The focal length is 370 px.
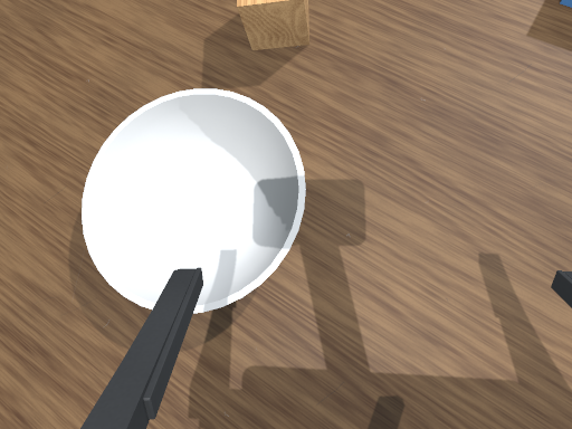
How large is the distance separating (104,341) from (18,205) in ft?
0.305

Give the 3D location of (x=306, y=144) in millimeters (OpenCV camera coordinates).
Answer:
(11, -36, 190)

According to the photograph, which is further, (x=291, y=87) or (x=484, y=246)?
(x=291, y=87)

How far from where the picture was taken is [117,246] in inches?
6.92

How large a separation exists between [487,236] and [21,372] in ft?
0.760

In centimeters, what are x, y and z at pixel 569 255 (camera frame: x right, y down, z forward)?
(12.2, 1.8, 16.0)

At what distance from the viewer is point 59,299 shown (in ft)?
0.622

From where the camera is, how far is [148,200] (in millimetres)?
190

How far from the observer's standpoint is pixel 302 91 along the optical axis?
197 millimetres

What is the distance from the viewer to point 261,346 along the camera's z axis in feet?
0.558

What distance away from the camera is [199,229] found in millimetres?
183

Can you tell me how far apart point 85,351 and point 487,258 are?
19.3 centimetres

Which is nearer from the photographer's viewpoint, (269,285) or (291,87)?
(269,285)

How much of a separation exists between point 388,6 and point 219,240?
0.506ft

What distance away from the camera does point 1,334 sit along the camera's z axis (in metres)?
0.190

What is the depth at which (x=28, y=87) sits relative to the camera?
224 millimetres
